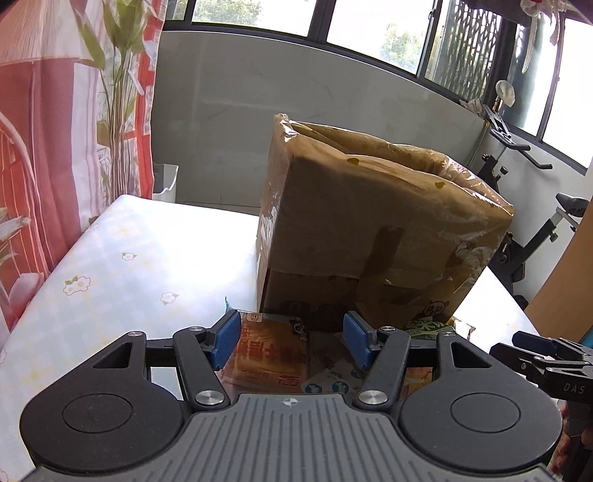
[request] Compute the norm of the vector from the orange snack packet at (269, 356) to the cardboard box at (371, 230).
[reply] Around 15.7 centimeters, point to point.
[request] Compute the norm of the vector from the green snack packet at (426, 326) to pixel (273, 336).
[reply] Around 16.8 centimeters, point to point.
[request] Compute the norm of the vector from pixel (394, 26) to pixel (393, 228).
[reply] Around 179.1 centimeters, point to point.
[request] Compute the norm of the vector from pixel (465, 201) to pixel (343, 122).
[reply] Around 140.4 centimeters, point to point.
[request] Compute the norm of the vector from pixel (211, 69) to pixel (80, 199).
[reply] Around 109.3 centimeters, point to point.
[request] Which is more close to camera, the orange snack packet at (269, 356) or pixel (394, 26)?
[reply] The orange snack packet at (269, 356) is in front.
